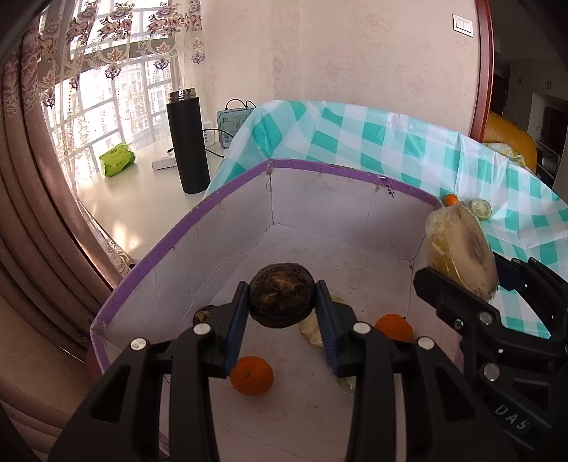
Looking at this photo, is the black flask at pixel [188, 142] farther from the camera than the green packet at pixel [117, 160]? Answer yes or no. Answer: no
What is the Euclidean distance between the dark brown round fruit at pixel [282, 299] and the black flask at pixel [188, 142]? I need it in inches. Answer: ~14.8 inches
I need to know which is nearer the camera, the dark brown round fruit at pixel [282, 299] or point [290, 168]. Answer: the dark brown round fruit at pixel [282, 299]
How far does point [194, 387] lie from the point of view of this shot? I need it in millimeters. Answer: ~48 millimeters
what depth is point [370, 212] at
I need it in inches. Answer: ~11.4 inches
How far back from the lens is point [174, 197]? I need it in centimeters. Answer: ~42.3 centimeters
